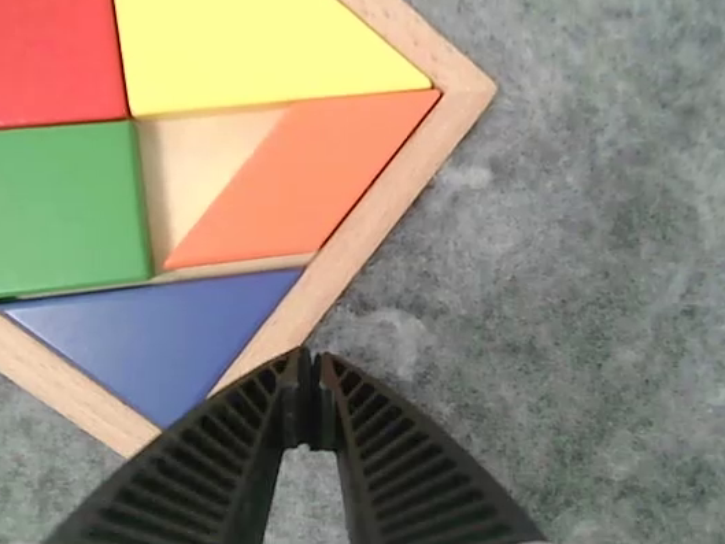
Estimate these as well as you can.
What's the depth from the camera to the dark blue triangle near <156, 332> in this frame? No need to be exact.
roughly 14 centimetres
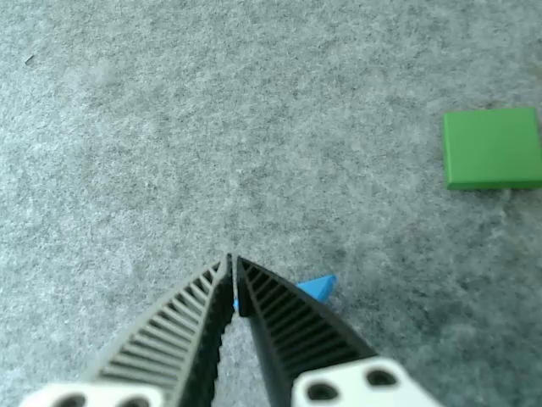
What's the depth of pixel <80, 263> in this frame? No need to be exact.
roughly 21 centimetres
